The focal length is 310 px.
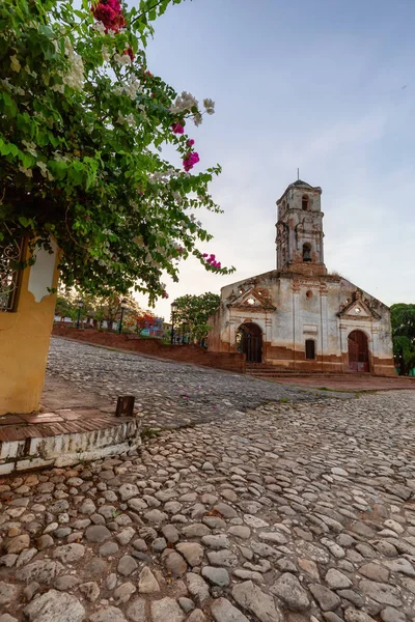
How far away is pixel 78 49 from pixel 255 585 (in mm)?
3320

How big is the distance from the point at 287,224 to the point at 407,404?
18661mm

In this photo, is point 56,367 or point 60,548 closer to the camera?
point 60,548

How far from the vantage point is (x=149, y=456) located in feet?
10.1

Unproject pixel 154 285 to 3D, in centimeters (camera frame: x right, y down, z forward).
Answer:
(-63, -30, 364)

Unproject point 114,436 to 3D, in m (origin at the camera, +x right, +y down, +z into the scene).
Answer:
(-0.91, 1.24, 3.02)

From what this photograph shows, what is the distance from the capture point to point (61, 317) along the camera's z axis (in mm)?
38312

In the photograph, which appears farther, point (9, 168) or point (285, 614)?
point (9, 168)

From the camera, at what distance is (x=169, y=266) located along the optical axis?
3.11 metres

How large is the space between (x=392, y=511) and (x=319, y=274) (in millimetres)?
22650

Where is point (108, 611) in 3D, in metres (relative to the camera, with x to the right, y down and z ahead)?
(-0.42, 1.28, 1.31)

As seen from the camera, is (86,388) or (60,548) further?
(86,388)

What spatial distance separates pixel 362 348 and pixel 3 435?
81.5 feet

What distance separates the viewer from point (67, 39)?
1.65m

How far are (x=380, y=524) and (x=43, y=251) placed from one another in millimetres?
3959

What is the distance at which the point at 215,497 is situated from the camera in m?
2.34

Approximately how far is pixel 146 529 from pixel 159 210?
2.47 metres

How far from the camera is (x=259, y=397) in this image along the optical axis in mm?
7484

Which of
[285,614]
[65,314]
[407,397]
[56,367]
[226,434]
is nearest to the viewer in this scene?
[285,614]

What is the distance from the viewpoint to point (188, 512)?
2.11m

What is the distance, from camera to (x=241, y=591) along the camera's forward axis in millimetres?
1459

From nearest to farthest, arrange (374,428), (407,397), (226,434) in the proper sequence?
(226,434) < (374,428) < (407,397)

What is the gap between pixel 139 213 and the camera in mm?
2803
